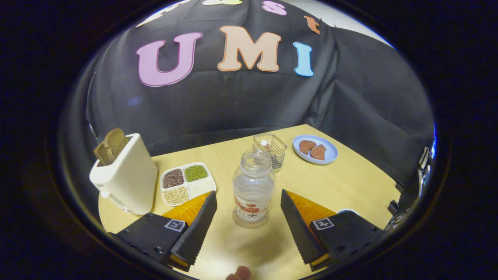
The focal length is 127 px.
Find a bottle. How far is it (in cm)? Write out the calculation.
Position in the image: (252, 186)
Opposite edges: (232, 186), (275, 186)
Size in the image = 275 - 232 = 43 px
Real size ≈ 5.6 cm
Distance from the camera = focal length · real size / size in the image = 127 · 5.6 / 43 = 16.5 cm
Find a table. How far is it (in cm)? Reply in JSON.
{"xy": [349, 183], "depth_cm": 31.9}
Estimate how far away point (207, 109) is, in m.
0.541
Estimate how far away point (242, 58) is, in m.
0.457
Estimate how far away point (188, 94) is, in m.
0.462
